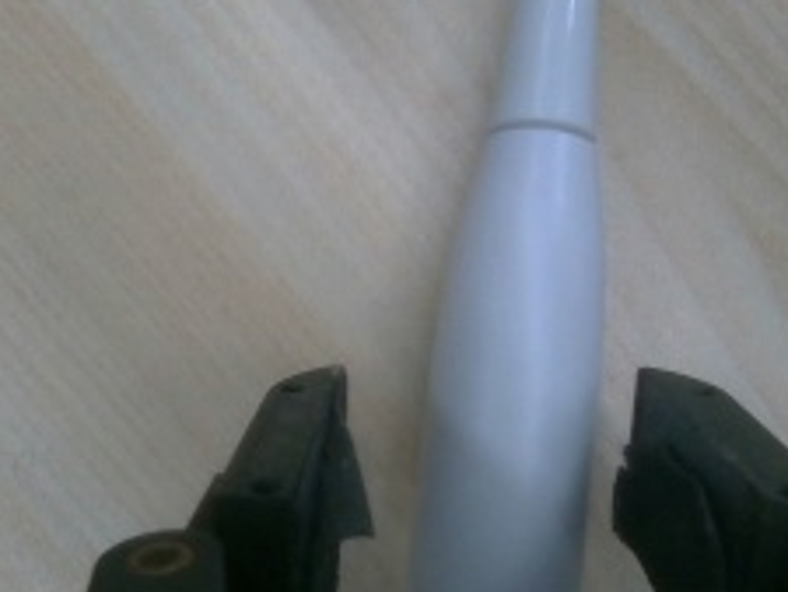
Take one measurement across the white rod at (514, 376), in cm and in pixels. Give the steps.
True size ≈ 2.4 cm
Edge pixels: (432, 368), (596, 385)
Size in the image = sqrt((596 - 432)^2 + (385 - 368)^2) = 165 px
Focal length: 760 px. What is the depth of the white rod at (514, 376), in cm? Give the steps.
Distance = focal length * true size / size in the image = 760 * 2.4 / 165 = 11.1 cm
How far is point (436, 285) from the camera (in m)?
0.125
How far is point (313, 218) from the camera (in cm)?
12.5
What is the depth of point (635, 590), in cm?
12.6
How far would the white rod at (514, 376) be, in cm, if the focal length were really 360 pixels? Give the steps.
Distance = focal length * true size / size in the image = 360 * 2.4 / 165 = 5.2 cm
